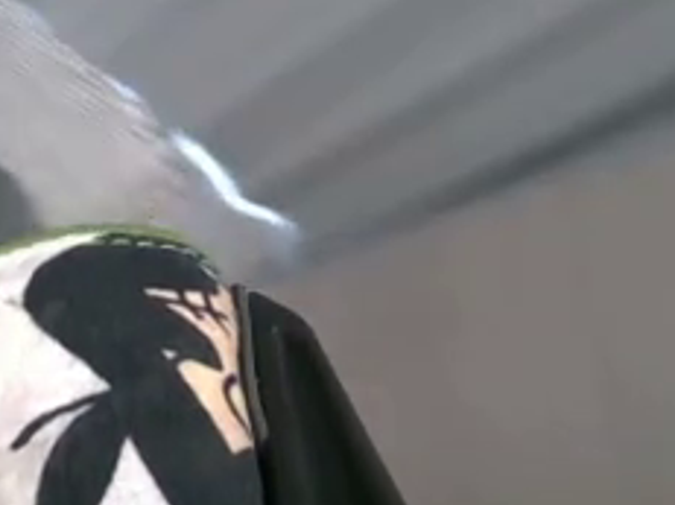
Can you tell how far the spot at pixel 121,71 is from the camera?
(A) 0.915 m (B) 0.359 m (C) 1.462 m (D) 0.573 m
C

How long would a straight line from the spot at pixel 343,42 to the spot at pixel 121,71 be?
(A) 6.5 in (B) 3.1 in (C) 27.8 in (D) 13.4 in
D

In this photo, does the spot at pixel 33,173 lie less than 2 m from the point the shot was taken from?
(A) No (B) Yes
B

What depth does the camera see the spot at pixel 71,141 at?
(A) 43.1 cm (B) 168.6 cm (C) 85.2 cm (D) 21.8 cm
C

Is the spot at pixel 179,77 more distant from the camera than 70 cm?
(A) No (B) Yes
B

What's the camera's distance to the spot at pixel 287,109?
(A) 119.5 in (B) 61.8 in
B

